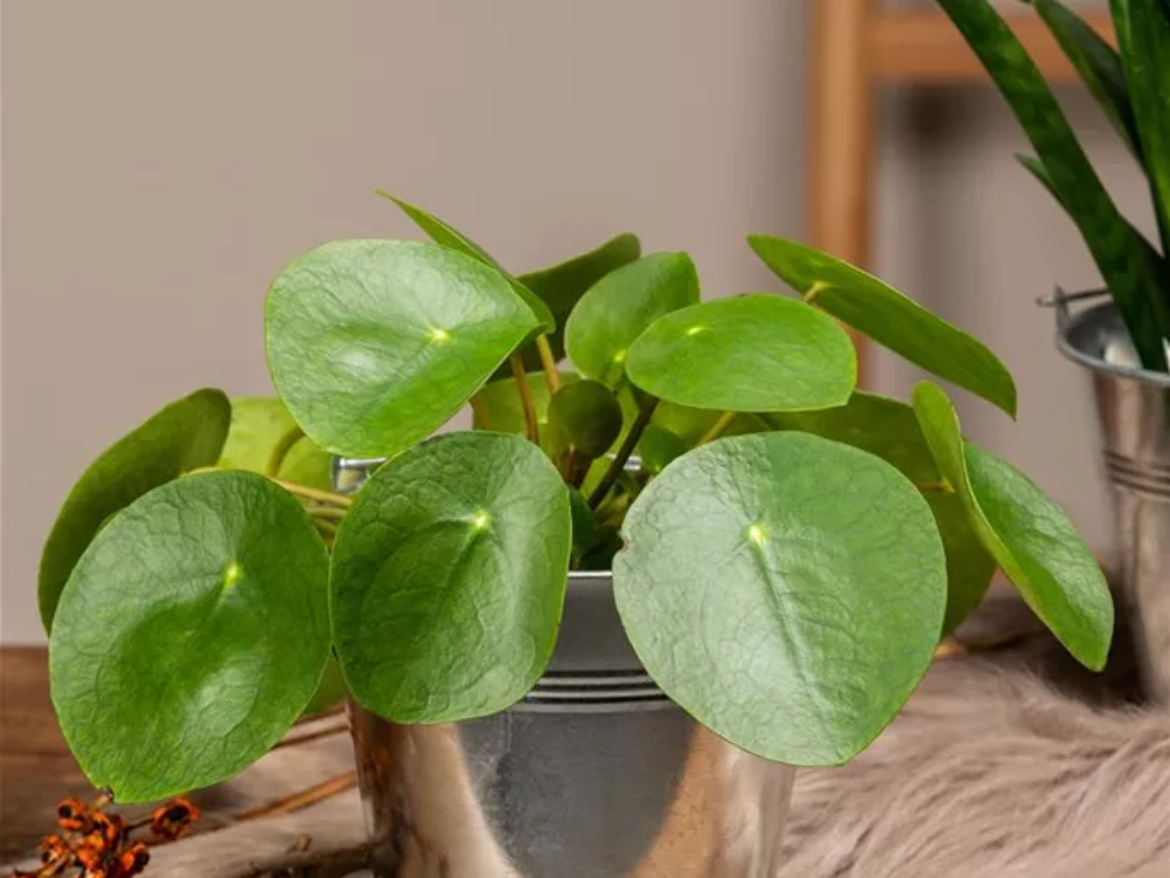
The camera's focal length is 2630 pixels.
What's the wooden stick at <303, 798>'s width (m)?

0.005 meters

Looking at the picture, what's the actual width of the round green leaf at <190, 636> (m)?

0.062 meters

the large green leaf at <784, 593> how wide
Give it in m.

0.074 meters

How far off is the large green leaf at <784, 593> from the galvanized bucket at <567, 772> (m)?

0.086 meters

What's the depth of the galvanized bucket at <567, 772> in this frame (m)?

0.636 meters

